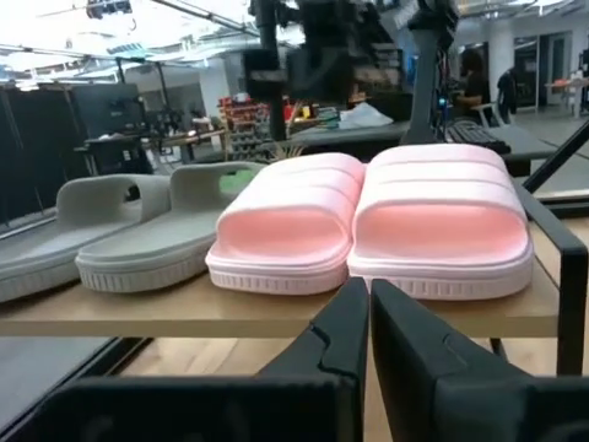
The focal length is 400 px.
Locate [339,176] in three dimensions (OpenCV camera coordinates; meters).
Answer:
(0.033, -0.032, 0.285)

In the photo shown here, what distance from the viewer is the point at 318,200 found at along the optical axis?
0.827 ft

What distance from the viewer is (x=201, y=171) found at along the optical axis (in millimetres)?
397

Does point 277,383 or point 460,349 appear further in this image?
point 460,349

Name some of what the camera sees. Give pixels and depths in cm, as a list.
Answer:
- shelf (243,322): 23.4 cm

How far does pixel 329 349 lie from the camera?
6.5 centimetres

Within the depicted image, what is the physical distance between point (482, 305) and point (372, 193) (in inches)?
3.54

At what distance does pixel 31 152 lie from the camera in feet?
13.878

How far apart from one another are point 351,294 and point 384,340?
13mm

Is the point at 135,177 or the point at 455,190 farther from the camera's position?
the point at 135,177

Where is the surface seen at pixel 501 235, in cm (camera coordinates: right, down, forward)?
(11.5, 0.8, 21.0)

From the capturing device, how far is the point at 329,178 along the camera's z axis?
28.1 cm

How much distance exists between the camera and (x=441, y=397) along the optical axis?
54mm

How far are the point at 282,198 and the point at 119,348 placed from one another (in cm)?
35.4

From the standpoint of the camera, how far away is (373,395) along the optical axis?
0.955 ft

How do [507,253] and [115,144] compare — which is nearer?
[507,253]

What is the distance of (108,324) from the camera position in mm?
261

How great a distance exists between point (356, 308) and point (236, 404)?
0.165 ft
